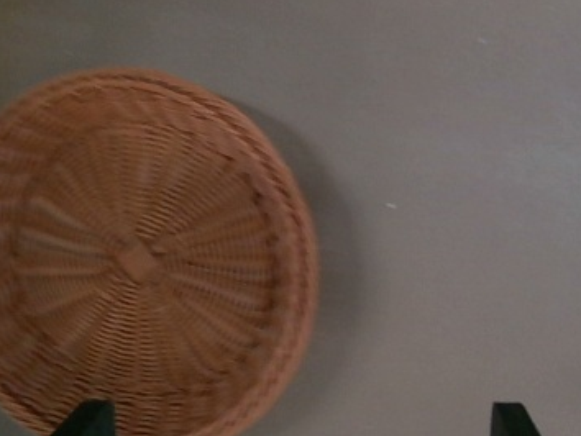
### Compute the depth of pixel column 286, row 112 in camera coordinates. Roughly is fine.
496 mm.

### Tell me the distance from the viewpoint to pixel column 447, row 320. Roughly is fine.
488 mm.

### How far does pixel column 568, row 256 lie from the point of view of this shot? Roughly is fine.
465 mm.

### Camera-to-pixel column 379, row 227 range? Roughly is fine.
491 mm.

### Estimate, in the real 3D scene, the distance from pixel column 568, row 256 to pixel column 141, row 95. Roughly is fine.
338 mm.

